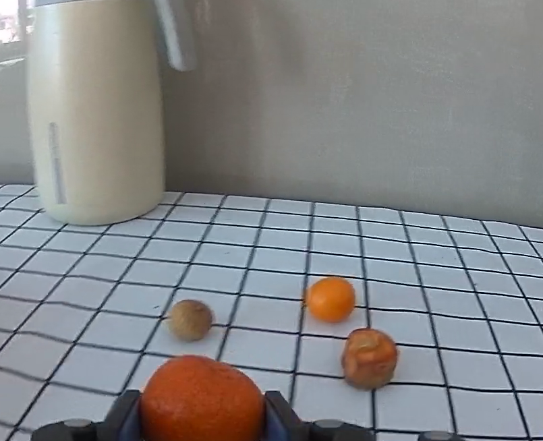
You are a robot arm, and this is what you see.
Going straight from the small bright orange fruit at pixel (330,299) to pixel (391,156) covers 0.264 metres.
Comparing the small bright orange fruit at pixel (330,299) with pixel (263,176), the nearer to the camera is the small bright orange fruit at pixel (330,299).
Of the two, pixel (372,38) and pixel (339,396), the farther is pixel (372,38).
From the viewpoint of this photo, the shrivelled orange-brown fruit at pixel (371,359) is 0.272 metres away.
Between the pale brownish fruit at pixel (190,319) and pixel (372,38), the distance is 0.357 metres.
Pixel (449,315) and the shrivelled orange-brown fruit at pixel (371,359) sit about 0.112 metres from each other.
Pixel (263,176) and pixel (236,85) are 0.106 metres apart.
